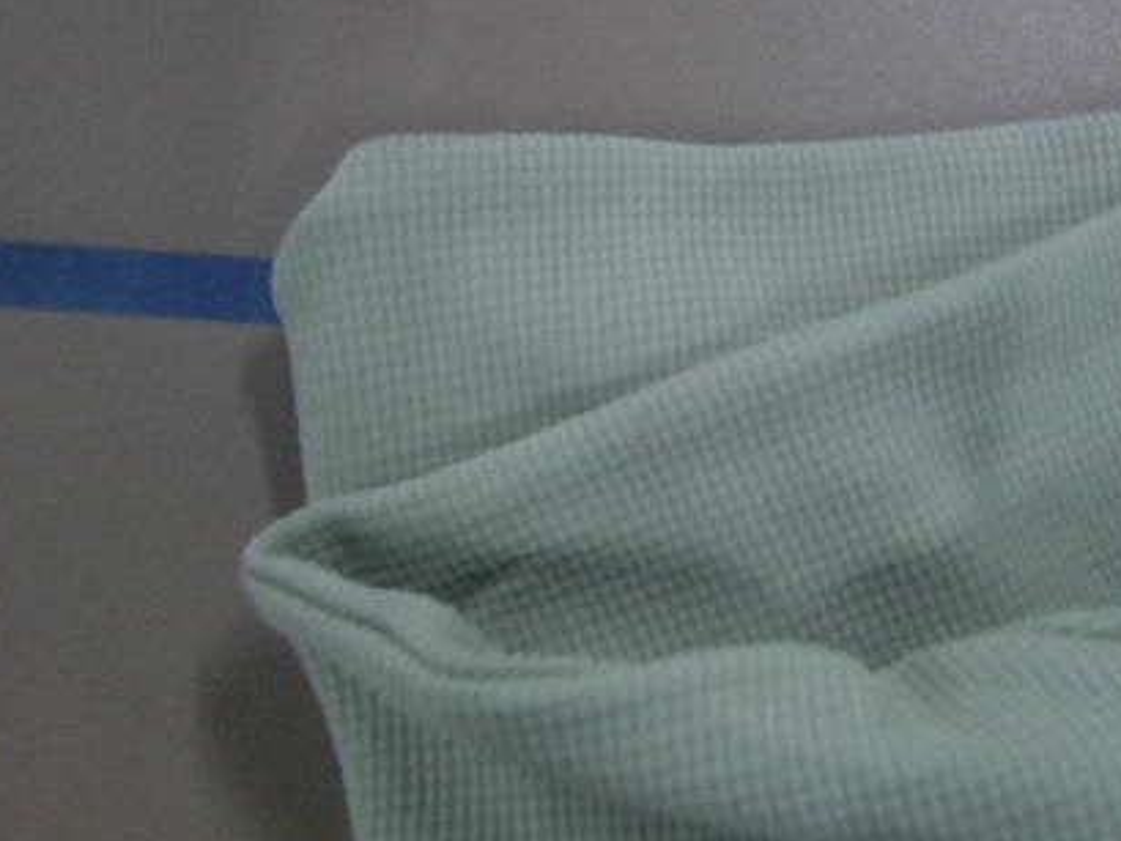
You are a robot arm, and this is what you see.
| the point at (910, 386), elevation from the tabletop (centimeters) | 2 |
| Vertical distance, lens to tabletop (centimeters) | 18 |
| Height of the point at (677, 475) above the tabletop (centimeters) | 2 |
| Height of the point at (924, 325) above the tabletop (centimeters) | 2 |
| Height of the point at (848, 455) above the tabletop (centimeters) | 2 |
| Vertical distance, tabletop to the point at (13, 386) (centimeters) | 0 |
